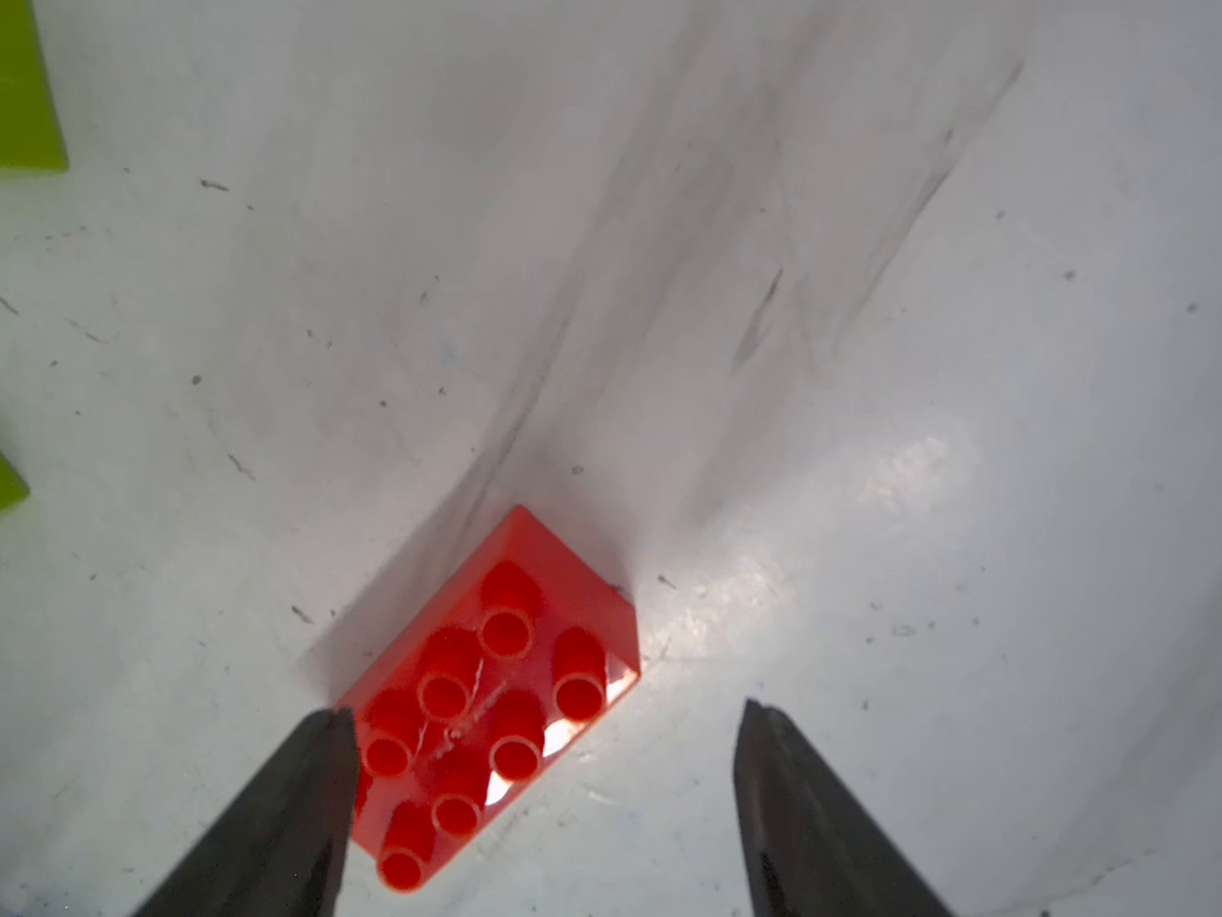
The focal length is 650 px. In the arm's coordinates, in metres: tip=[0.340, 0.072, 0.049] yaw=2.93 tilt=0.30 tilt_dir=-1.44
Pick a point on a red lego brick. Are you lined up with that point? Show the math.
Red lego brick: at (491, 701)
Going straight down, the gripper lands at: (558, 672)
Gap right in the picture: about -0.013 m
Gap up in the picture: about -0.008 m
Picture right, in the arm's axes = (cos(yaw), sin(yaw)) = (cos(2.93), sin(2.93)) = (-0.978, 0.210)
Picture up, in the arm's axes = (-sin(yaw), cos(yaw)) = (-0.210, -0.978)
Move = gap right * picture right + gap up * picture up = -0.013 * (-0.978, 0.210) + (-0.008) * (-0.210, -0.978) = (0.014, 0.005) m
New position = tip + move = (0.340, 0.072) + (0.014, 0.005) = (0.354, 0.077) m
Distance to move = sqrt(0.014^2 + 0.005^2) = 0.015 m
Lined up (within 0.02 m)? 0.015 < 0.02, so yes
